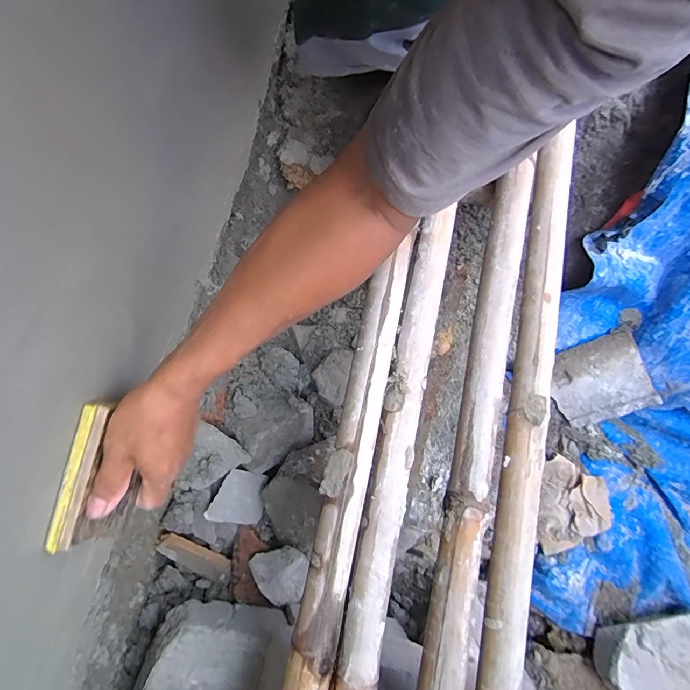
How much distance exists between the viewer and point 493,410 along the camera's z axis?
0.469 m

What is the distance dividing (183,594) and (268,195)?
67.6cm

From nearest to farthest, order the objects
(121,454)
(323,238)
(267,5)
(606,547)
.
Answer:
(323,238)
(121,454)
(267,5)
(606,547)

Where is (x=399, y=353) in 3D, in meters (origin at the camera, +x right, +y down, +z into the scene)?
(0.065, 0.011, 0.492)

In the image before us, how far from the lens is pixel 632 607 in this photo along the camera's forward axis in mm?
788

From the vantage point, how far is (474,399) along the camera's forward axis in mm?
475

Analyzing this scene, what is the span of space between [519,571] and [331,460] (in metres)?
0.225

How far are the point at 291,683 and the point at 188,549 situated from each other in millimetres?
302

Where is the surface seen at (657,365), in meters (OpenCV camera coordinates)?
(0.570, 0.037, 0.752)

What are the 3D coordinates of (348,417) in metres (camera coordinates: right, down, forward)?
(0.004, 0.081, 0.460)

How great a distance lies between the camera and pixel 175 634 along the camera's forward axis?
1.745 ft

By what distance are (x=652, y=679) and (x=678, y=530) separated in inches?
10.12

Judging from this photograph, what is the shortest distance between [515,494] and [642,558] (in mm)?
561

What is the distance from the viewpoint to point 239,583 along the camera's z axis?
0.632 m

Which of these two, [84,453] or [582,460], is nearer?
[84,453]

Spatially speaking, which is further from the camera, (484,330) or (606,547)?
(606,547)

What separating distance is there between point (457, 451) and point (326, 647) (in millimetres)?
239

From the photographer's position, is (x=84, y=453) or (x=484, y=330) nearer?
(x=84, y=453)

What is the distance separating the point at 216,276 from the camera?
2.084 ft

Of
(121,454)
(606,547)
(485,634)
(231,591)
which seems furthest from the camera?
(606,547)

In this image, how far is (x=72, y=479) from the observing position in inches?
12.19

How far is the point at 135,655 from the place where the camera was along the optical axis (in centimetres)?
61.7

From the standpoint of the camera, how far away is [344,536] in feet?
1.401
